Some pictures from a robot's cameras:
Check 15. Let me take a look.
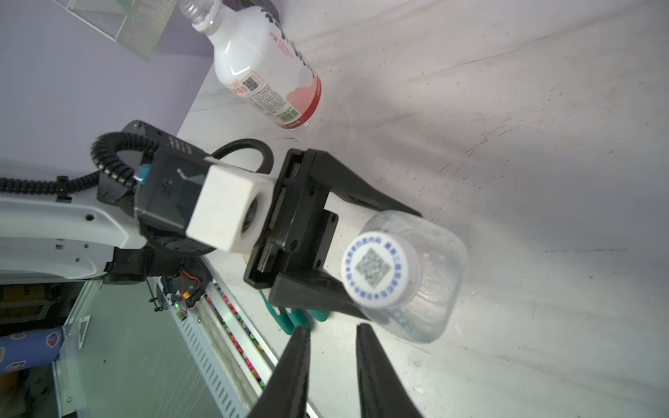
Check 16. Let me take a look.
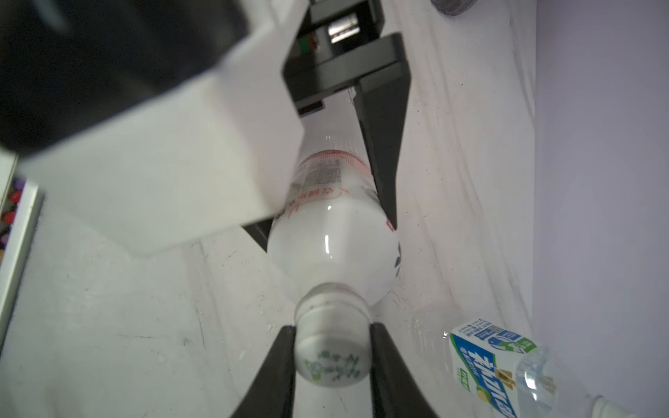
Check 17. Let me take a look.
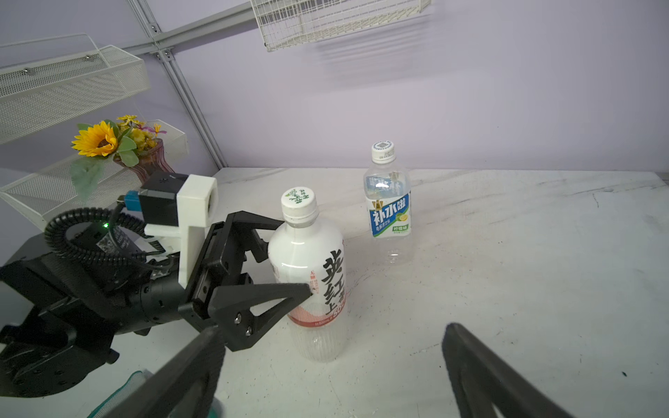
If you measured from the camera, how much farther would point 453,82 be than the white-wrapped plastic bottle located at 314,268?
By about 283 mm.
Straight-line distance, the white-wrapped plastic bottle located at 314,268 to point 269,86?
Best guess: 596 mm.
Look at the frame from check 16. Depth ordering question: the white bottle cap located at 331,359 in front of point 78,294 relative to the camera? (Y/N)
Y
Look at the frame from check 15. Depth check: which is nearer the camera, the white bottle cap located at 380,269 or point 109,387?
The nearer one is the white bottle cap located at 380,269.
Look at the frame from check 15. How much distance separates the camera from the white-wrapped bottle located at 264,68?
Estimated at 205 mm.
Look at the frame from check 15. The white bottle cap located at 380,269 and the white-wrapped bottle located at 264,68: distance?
It comes to 192 mm.
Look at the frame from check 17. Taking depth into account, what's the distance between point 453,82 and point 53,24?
About 863 mm apart.
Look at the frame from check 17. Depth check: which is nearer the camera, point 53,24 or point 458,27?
Point 458,27 is the nearer one.
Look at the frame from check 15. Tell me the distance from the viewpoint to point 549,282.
Its depth is about 219 mm.
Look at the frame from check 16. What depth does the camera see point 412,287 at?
I'd estimate 345 mm.
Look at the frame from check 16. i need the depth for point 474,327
I'd estimate 276 mm.
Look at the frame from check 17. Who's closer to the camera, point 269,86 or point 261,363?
The closer one is point 261,363.
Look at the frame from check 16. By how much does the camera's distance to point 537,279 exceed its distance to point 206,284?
Approximately 221 mm.
